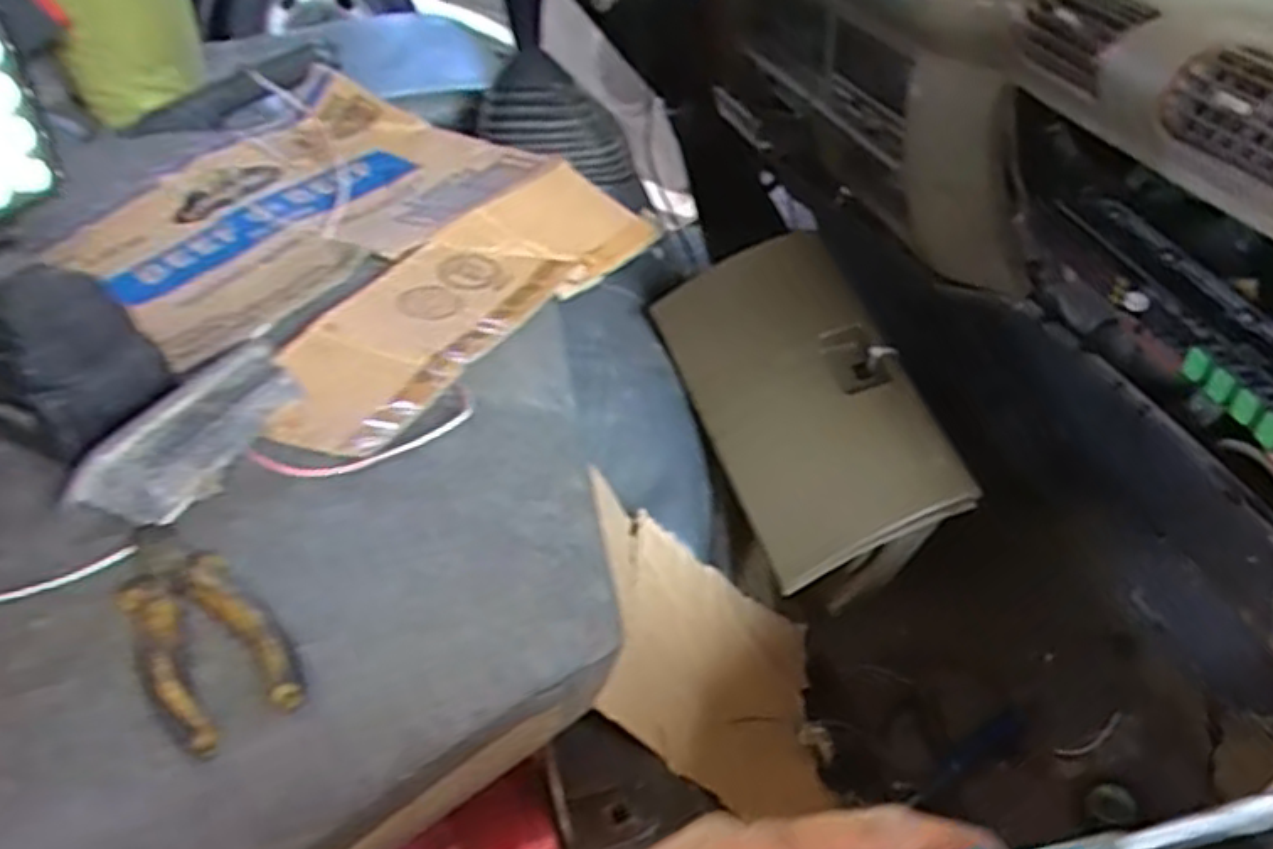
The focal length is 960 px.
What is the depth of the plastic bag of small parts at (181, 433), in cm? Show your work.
Opposite edges: (64, 502), (272, 348)
Real span across the view: about 14.4 cm
Span in pixels = sqrt((272 - 64)^2 + (502 - 348)^2) = 259 px
Depth = focal length * real span / span in pixels = 960 * 14.4 / 259 = 53.4 cm
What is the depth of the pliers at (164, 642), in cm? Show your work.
Opposite edges: (137, 532), (298, 706)
Real span across the view: about 11.1 cm
Span in pixels = sqrt((298 - 137)^2 + (706 - 532)^2) = 237 px
Depth = focal length * real span / span in pixels = 960 * 11.1 / 237 = 45.0 cm
